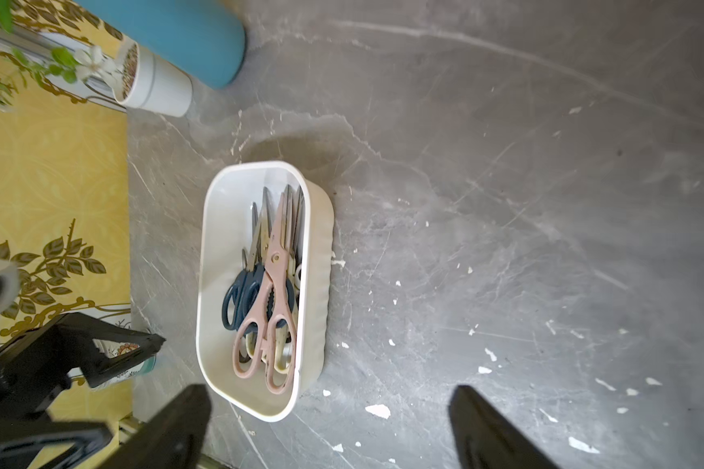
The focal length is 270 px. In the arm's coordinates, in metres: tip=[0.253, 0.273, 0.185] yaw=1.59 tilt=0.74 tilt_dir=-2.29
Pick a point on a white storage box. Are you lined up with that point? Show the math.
White storage box: pixel (238, 184)
Going straight down, the gripper lands at: (440, 307)
Gap right in the picture ≈ -0.227 m
Gap up in the picture ≈ 0.121 m
Picture right, in the arm's axes = (cos(yaw), sin(yaw)) = (cos(1.59), sin(1.59)) = (-0.019, 1.000)
Picture up, in the arm's axes = (-sin(yaw), cos(yaw)) = (-1.000, -0.019)
Move = gap right * picture right + gap up * picture up = -0.227 * (-0.019, 1.000) + 0.121 * (-1.000, -0.019) = (-0.117, -0.229) m
Goal = tip + move = (0.253, 0.273) + (-0.117, -0.229) = (0.136, 0.044) m
Distance to move = sqrt((-0.117)^2 + (-0.229)^2) = 0.257 m
Lined up (within 0.02 m)? 0.257 >= 0.02, so no
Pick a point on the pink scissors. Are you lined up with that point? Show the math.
Pink scissors: pixel (276, 262)
Going straight down, the gripper lands at: (440, 307)
Gap right in the picture ≈ -0.163 m
Gap up in the picture ≈ 0.034 m
Picture right, in the arm's axes = (cos(yaw), sin(yaw)) = (cos(1.59), sin(1.59)) = (-0.019, 1.000)
Picture up, in the arm's axes = (-sin(yaw), cos(yaw)) = (-1.000, -0.019)
Move = gap right * picture right + gap up * picture up = -0.163 * (-0.019, 1.000) + 0.034 * (-1.000, -0.019) = (-0.031, -0.164) m
Goal = tip + move = (0.253, 0.273) + (-0.031, -0.164) = (0.222, 0.109) m
Distance to move = sqrt((-0.031)^2 + (-0.164)^2) = 0.167 m
Lined up (within 0.02 m)? 0.167 >= 0.02, so no
